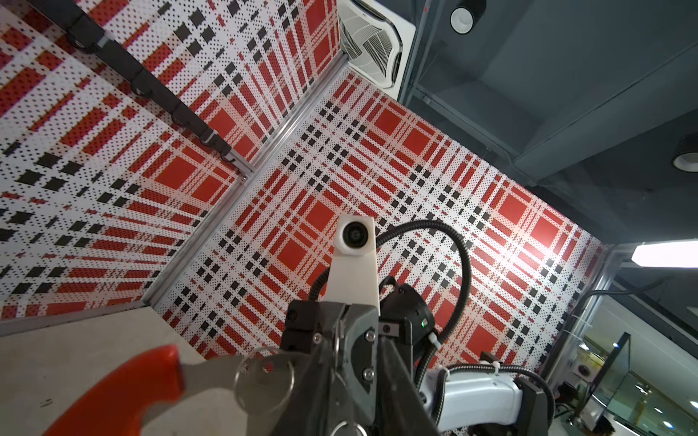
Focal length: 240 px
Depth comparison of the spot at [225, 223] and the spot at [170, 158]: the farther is the spot at [225, 223].
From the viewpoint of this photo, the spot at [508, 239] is 75 centimeters away.
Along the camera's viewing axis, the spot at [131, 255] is 61 centimeters out.
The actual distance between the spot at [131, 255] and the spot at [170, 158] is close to 27 centimeters.
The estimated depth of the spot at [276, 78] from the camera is 65 centimeters.
